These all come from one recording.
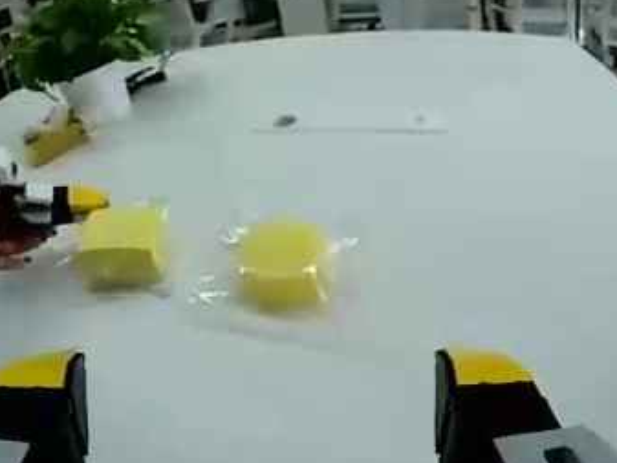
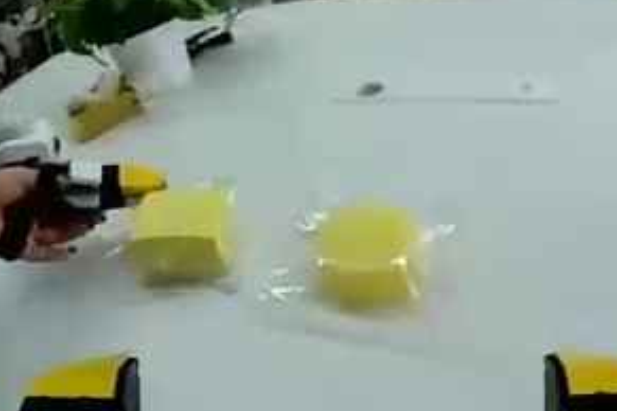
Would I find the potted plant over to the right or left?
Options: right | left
left
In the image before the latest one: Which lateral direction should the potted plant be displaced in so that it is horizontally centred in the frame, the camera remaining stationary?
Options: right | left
right
